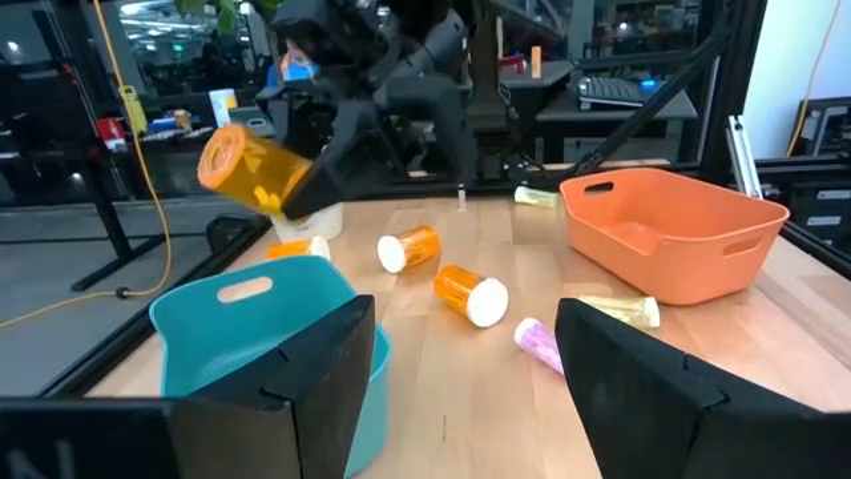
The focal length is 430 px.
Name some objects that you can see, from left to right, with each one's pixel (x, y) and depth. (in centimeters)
- teal plastic bin: [205, 339], 38.8 cm
- purple tube: [531, 334], 37.7 cm
- black keyboard: [595, 89], 115.7 cm
- orange plastic bin: [678, 240], 38.4 cm

